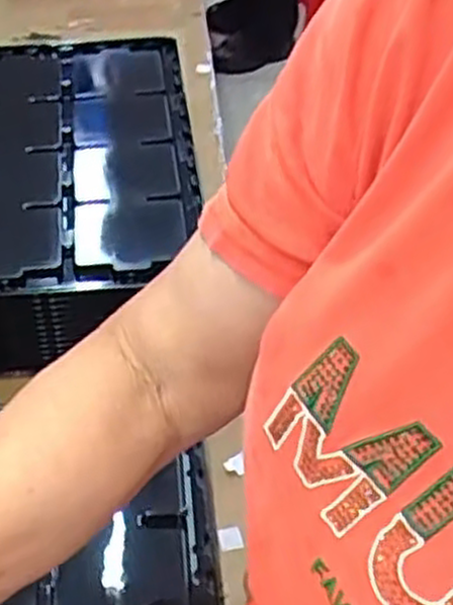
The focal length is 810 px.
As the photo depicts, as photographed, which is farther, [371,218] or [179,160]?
[179,160]

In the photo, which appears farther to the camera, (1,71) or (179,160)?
(1,71)

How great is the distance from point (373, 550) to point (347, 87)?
15.2 cm

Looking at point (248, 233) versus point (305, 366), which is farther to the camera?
point (248, 233)

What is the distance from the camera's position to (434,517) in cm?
24.6

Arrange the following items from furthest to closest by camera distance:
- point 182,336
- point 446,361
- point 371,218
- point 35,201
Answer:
point 35,201
point 182,336
point 371,218
point 446,361

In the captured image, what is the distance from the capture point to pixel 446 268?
243 mm

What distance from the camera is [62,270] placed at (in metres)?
0.669

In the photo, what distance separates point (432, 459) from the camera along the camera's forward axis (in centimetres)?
24.6

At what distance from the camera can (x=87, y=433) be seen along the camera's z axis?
13.96 inches

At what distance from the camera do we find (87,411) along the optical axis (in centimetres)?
35.9

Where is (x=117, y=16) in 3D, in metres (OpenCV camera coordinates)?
(-0.168, -0.428, 1.259)

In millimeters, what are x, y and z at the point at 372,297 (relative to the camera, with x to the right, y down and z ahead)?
(44, -1, 257)

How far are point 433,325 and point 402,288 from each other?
0.015 metres

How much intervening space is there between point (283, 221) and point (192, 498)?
32.7 cm

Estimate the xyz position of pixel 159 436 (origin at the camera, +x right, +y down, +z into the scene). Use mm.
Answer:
(-33, 66, 390)

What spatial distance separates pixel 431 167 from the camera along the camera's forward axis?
25.3 cm

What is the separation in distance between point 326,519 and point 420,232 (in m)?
0.096

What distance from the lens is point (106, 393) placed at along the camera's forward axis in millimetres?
369

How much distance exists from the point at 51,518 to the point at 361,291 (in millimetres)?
171

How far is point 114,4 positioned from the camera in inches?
50.57

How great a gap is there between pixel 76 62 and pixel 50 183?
0.192 metres

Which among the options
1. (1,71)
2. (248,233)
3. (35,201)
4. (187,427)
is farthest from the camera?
(1,71)
